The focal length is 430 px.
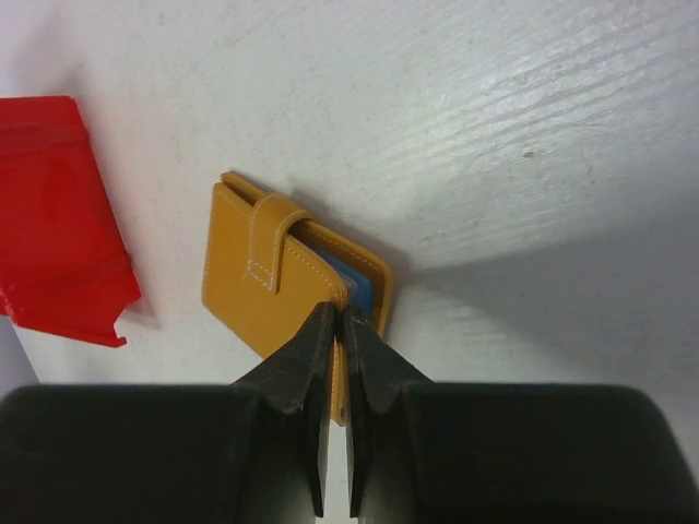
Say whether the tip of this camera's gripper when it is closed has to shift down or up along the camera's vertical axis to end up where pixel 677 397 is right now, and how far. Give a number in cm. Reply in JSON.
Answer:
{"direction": "down", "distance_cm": 1.8}

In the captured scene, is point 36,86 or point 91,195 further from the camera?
point 36,86

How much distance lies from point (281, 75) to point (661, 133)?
0.411 ft

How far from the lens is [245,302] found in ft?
0.649

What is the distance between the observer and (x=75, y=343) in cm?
47.9

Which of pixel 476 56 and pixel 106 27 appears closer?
pixel 476 56

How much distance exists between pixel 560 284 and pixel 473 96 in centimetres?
6.0

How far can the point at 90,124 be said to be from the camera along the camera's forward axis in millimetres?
279

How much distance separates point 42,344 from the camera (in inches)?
23.53

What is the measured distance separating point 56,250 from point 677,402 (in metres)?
0.318

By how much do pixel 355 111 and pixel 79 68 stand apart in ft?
0.703

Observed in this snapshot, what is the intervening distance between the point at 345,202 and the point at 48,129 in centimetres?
21.7

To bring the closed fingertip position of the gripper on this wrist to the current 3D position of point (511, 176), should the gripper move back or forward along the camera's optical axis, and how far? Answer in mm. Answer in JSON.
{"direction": "back", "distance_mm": 26}

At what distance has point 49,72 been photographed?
0.292 m

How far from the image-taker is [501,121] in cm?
12.0

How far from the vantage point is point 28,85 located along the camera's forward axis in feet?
1.051

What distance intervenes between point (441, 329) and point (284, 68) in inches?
4.49

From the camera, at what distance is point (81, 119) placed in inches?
11.13

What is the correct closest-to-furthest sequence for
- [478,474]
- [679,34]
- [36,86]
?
[478,474]
[679,34]
[36,86]

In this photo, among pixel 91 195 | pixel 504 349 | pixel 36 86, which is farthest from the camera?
pixel 36 86

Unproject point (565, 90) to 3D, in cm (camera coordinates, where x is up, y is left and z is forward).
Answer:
(4.3, -5.5, 10.8)

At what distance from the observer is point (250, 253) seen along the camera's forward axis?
18.2cm

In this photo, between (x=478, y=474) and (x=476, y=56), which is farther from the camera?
(x=476, y=56)

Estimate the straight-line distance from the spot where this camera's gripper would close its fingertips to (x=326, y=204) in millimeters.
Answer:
47

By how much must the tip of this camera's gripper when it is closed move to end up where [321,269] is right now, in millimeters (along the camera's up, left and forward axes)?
(16, 6, 3)

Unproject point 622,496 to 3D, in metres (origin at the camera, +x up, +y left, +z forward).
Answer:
(-0.016, -0.019, 0.029)

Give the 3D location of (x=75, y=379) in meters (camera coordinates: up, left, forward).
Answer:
(-0.150, 0.343, 0.538)
